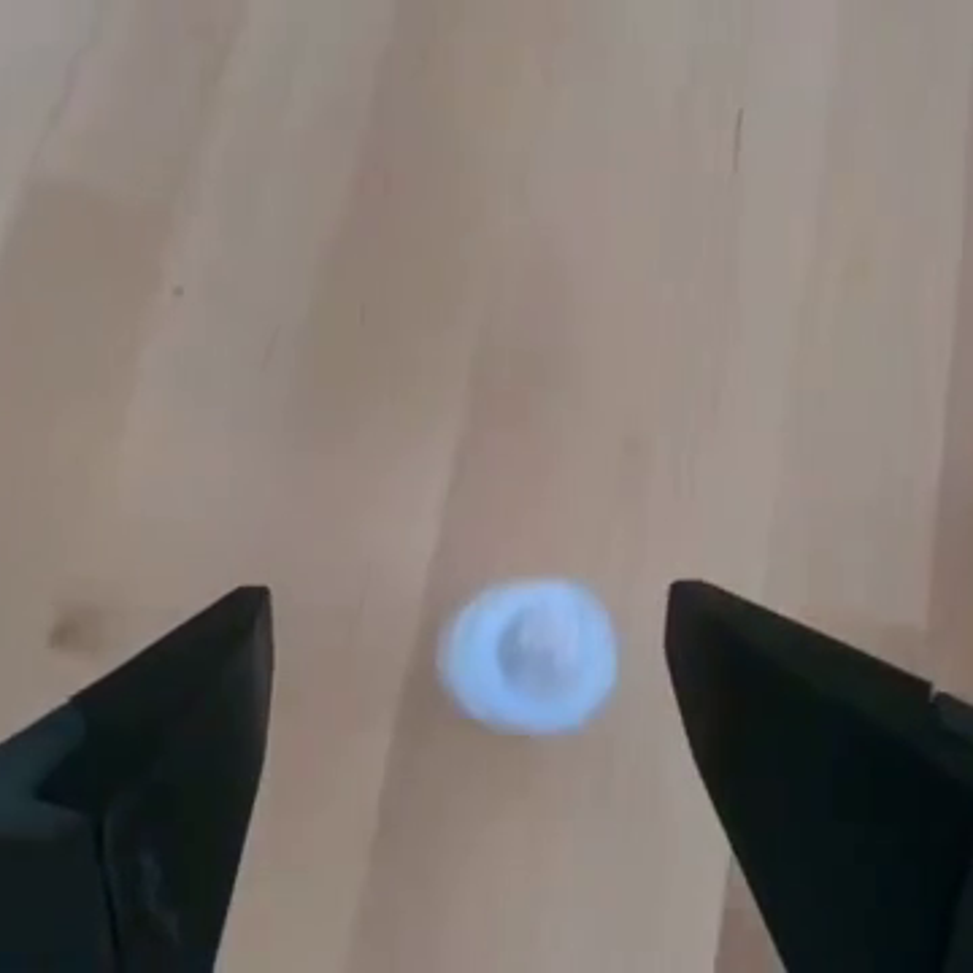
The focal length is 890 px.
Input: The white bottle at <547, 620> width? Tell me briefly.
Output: Edge to edge, the white bottle at <547, 620> spans 4.8 cm.
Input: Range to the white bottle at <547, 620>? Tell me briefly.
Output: The camera is separated from the white bottle at <547, 620> by 23.9 cm.
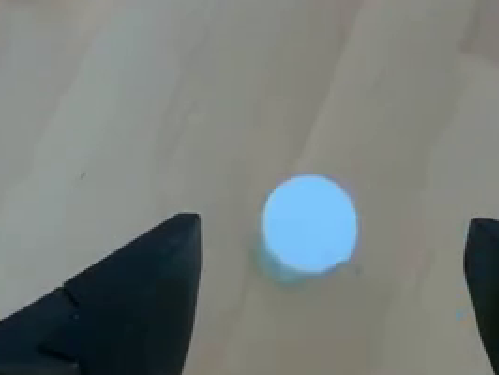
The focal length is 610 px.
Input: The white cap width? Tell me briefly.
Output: Edge to edge, the white cap spans 2.6 cm.
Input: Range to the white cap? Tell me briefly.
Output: The camera is separated from the white cap by 16.4 cm.
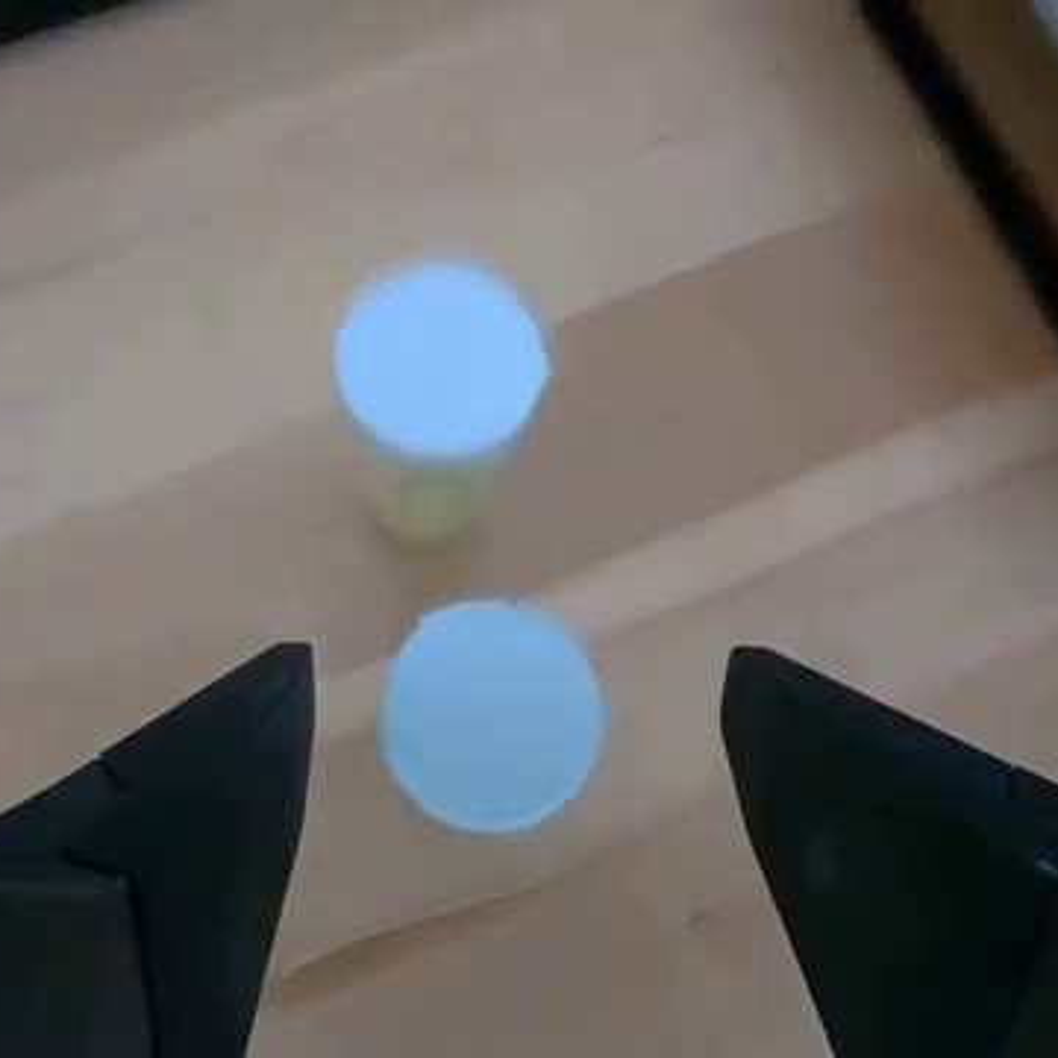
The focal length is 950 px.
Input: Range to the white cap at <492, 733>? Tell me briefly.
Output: The camera is separated from the white cap at <492, 733> by 10.8 cm.
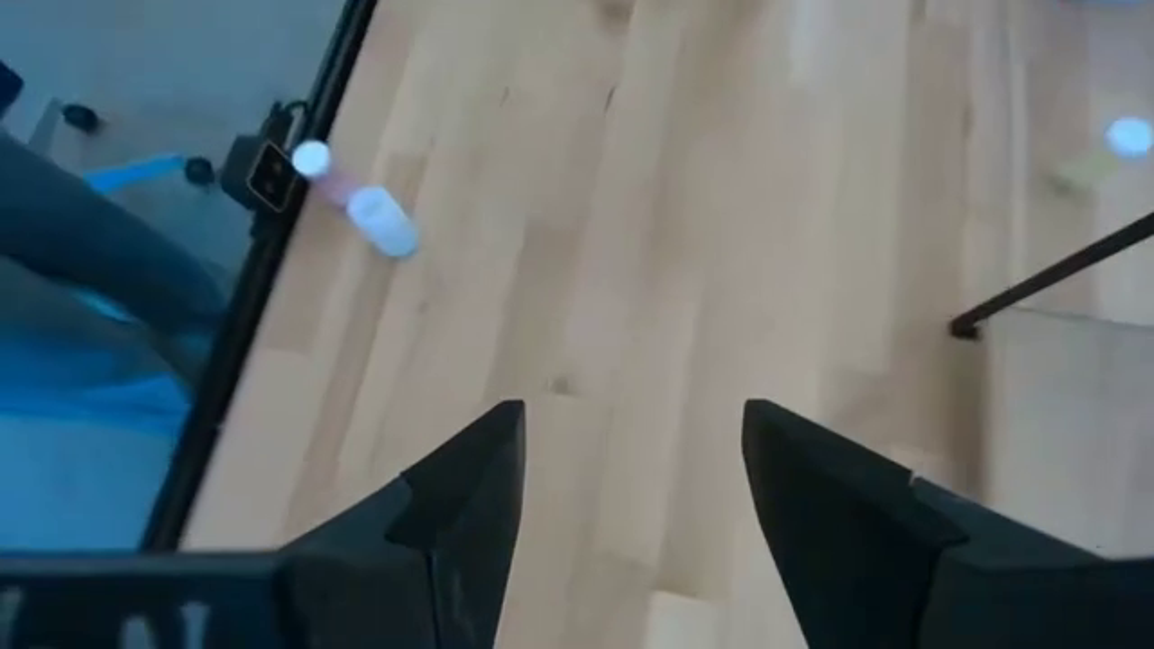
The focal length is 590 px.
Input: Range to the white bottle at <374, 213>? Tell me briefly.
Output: The camera is separated from the white bottle at <374, 213> by 40.9 cm.
